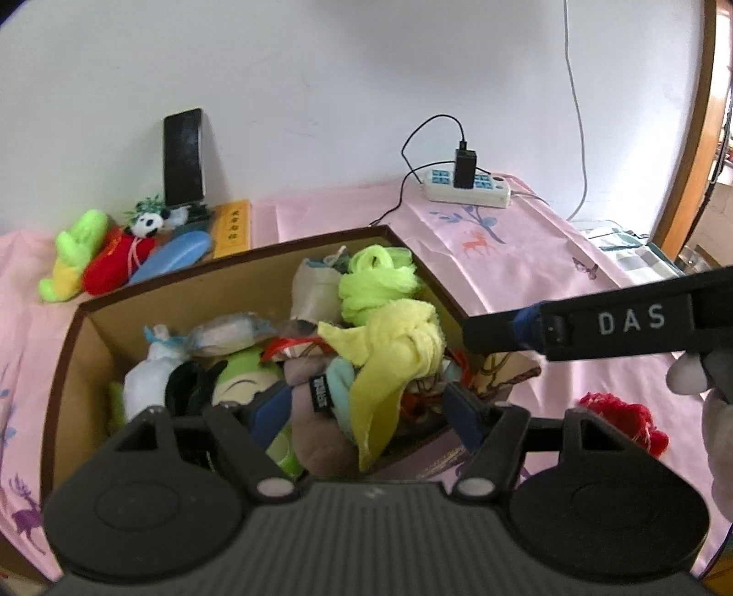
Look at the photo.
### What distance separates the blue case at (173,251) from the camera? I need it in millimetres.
~409mm

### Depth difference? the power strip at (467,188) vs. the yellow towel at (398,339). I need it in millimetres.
~372mm

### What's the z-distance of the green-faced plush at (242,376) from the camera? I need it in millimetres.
~235mm

